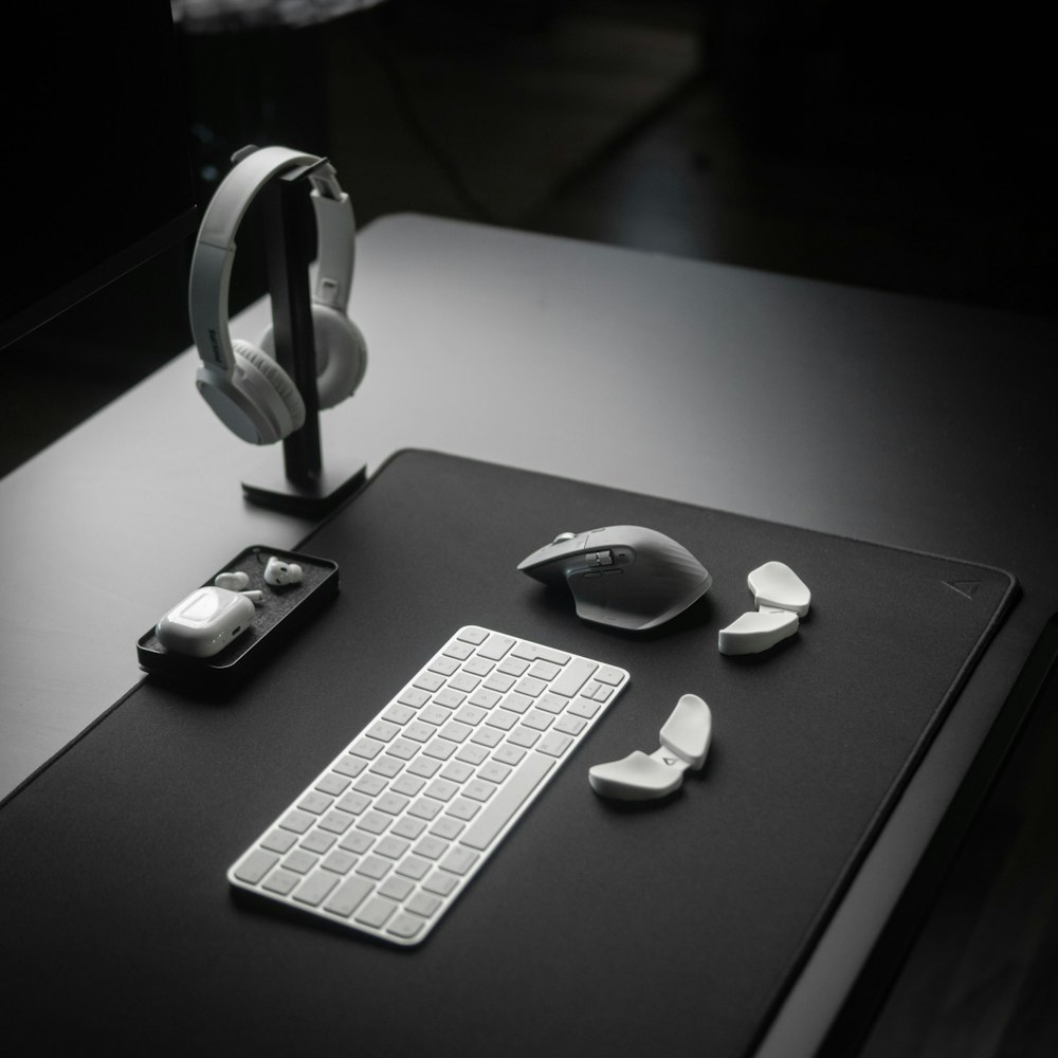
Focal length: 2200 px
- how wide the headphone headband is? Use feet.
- 0.5 feet
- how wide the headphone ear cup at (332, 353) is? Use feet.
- 0.2 feet
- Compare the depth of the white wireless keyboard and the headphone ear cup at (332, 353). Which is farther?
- the headphone ear cup
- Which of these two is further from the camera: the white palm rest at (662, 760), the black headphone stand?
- the black headphone stand
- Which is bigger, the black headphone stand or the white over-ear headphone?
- the black headphone stand
